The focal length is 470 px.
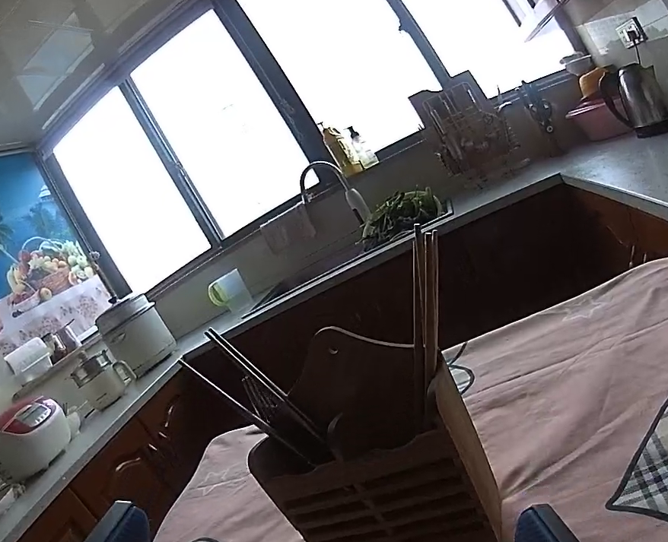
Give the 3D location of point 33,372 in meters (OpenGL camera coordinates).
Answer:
(-1.219, -0.351, -1.588)

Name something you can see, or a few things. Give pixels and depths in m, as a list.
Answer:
- wooden utensil holder (380, 491): 0.282 m

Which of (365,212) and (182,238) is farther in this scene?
(182,238)

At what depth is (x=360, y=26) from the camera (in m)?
1.932

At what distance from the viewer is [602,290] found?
1.819 feet

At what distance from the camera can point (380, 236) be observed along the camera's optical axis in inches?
63.69

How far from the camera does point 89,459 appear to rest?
1081mm

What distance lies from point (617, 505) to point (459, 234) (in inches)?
44.22

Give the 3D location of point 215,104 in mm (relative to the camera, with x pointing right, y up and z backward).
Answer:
(-563, 839, -2158)

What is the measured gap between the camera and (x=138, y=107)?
2207mm

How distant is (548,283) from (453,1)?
1.364 meters

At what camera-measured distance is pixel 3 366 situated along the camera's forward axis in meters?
1.472

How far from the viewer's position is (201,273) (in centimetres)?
218.5

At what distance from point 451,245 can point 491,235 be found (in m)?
0.123

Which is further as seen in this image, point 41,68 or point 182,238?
point 182,238

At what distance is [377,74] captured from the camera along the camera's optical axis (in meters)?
1.968

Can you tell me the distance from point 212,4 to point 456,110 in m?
1.308

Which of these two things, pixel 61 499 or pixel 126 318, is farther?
pixel 126 318
